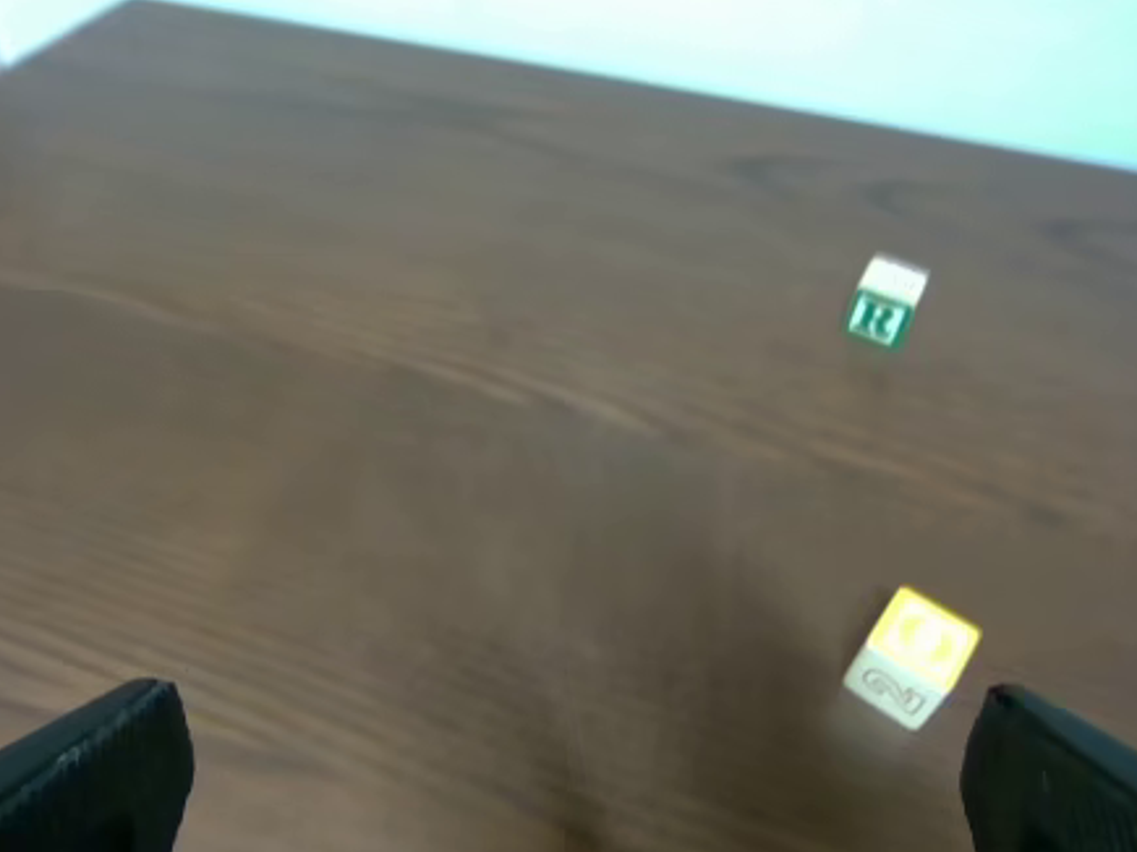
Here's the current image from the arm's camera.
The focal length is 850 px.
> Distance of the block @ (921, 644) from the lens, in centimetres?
28.8 cm
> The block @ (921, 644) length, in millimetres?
41 mm
